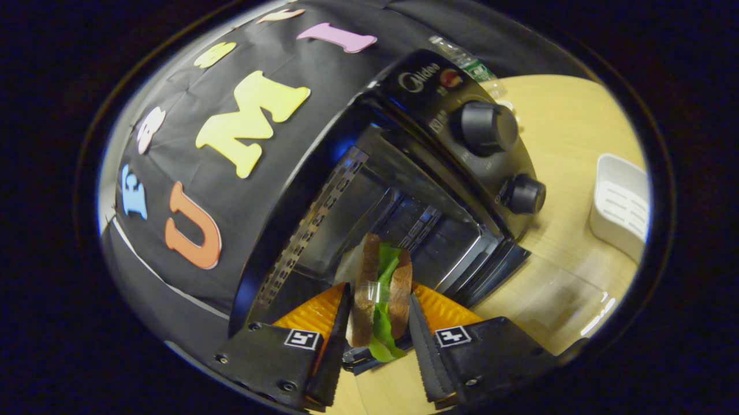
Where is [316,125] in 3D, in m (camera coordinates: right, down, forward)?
(-0.156, -0.274, 0.450)

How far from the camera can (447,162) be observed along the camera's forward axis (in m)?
0.100

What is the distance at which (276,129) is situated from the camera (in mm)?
430

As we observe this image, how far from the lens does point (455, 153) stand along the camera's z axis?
0.090 metres

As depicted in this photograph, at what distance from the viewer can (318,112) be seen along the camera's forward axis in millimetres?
439

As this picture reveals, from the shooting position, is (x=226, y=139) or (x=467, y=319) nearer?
(x=467, y=319)

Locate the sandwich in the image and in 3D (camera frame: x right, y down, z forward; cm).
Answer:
(381, 294), at (0.6, 6.0, 10.8)

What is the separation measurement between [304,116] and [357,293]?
52.2 cm

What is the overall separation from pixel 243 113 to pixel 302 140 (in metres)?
0.239

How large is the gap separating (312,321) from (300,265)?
1.153ft

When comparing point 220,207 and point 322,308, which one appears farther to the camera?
point 220,207

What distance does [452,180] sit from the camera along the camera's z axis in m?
0.110

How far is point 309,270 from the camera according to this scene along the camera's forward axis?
396 millimetres

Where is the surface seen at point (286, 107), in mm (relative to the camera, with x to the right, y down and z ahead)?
(-249, -343, 414)

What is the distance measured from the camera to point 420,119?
77mm

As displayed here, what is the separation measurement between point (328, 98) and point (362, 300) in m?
0.554

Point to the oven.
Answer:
[404, 189]

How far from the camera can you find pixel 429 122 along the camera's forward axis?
79 millimetres
